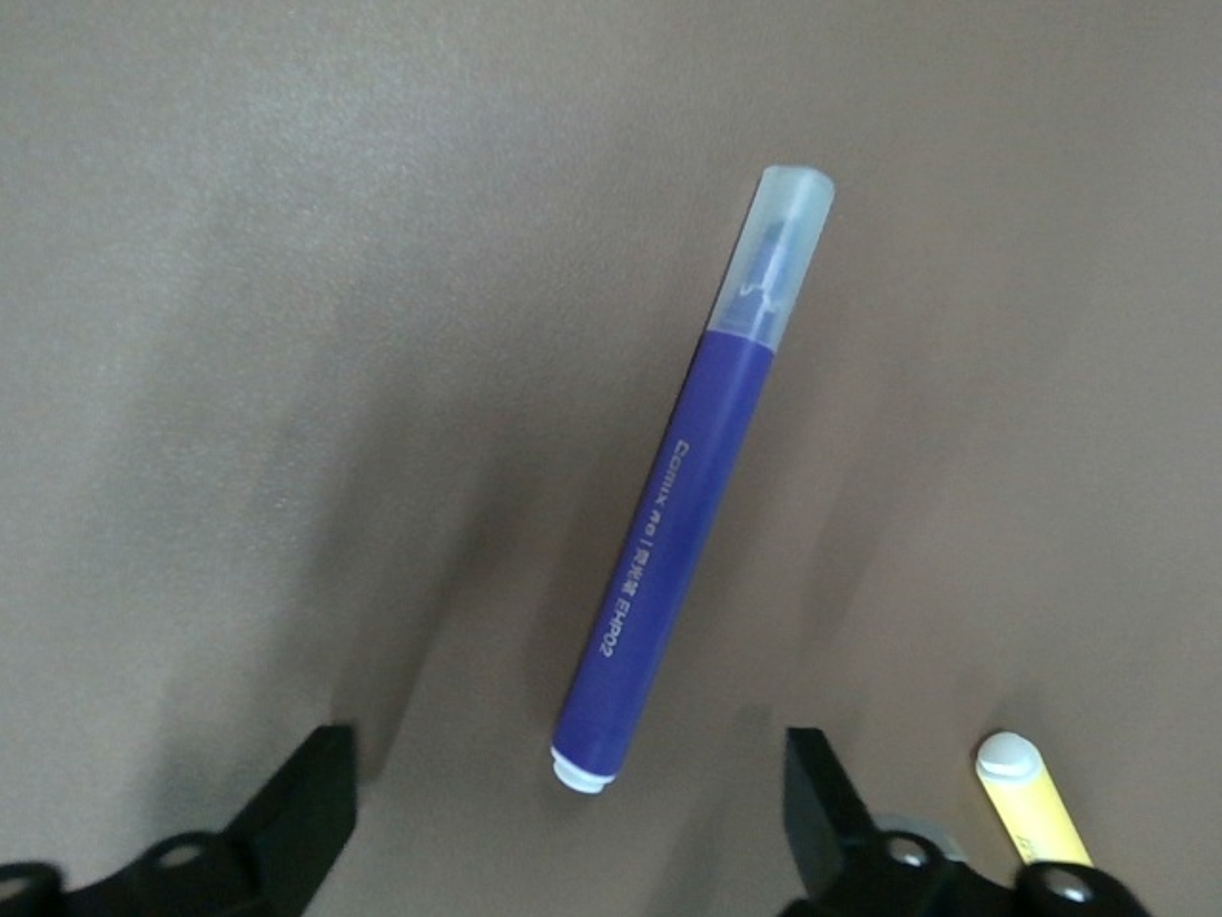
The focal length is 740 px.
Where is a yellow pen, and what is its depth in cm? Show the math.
Pixel: (1012, 772)
Edges: (1004, 819), (1057, 792)
Apparent size = sqrt((1057 - 1004)^2 + (819 - 792)^2) = 59 px
Actual size: about 1.4 cm
Distance = focal length * actual size / apparent size = 740 * 1.4 / 59 = 17.6 cm
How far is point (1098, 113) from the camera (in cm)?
17.4
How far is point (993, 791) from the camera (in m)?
0.184
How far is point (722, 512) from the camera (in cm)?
16.2
